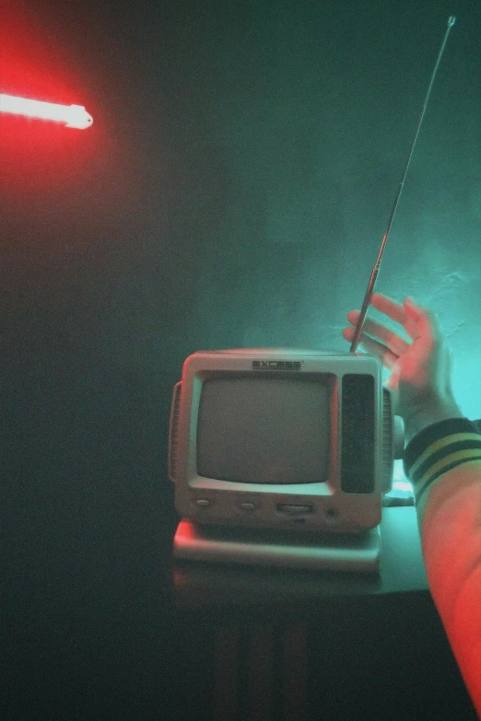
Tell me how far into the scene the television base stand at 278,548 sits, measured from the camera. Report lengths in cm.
Approx. 58.3 centimeters
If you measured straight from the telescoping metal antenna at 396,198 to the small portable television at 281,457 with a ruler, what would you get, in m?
Approx. 0.260 meters
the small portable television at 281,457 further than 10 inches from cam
Yes
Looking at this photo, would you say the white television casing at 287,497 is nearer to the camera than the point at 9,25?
Yes
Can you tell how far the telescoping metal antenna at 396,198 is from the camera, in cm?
Approx. 67.4 centimeters
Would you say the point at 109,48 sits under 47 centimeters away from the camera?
No
